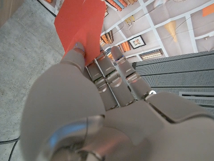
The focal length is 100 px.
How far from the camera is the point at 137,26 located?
0.65m

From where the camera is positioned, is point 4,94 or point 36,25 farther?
point 36,25

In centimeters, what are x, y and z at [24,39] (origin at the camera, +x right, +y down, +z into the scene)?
(-57.9, -26.5, 66.7)

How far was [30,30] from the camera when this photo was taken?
0.70m

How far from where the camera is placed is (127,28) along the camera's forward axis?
0.68 meters

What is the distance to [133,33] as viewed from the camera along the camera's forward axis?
0.70m

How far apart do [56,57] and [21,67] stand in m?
0.25

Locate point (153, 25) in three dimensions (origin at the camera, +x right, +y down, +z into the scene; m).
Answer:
(0.270, -0.295, 0.606)

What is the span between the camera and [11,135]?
0.59 metres

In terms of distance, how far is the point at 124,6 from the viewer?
0.57m

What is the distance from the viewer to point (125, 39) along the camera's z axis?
76.5 cm

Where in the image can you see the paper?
[79, 22]

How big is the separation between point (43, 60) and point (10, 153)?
23.59 inches

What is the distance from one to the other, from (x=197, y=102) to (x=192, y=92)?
10.9 cm

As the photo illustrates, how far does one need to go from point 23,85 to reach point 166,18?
37.54 inches

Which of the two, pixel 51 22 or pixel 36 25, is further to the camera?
pixel 51 22

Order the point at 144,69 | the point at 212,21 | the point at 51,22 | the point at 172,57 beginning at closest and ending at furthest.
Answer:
the point at 212,21, the point at 51,22, the point at 172,57, the point at 144,69

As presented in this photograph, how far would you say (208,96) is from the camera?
3.607 ft
